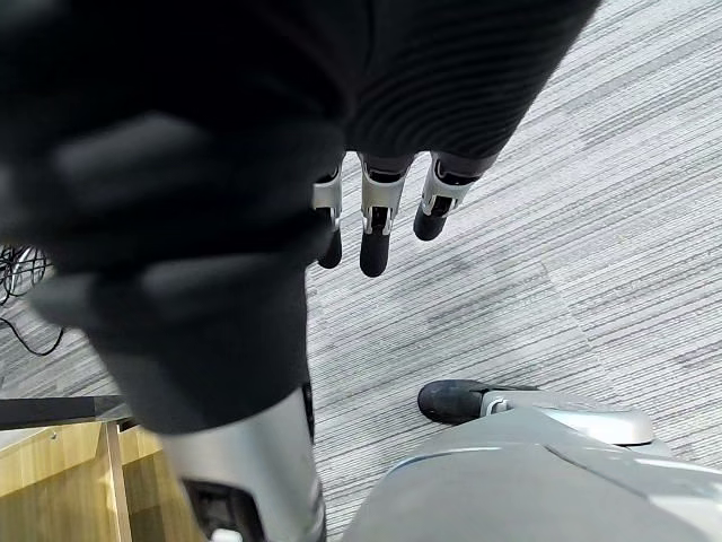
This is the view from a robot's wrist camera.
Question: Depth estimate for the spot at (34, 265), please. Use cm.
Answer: Close to 91.1 cm.

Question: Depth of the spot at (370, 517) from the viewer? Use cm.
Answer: The camera is 11.8 cm from the spot at (370, 517).

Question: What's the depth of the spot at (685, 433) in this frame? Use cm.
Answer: Approximately 41.2 cm.

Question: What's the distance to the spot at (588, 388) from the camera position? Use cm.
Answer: I'd estimate 45.7 cm.

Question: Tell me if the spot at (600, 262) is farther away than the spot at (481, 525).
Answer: yes

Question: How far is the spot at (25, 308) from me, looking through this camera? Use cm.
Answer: 88.7 cm, roughly.

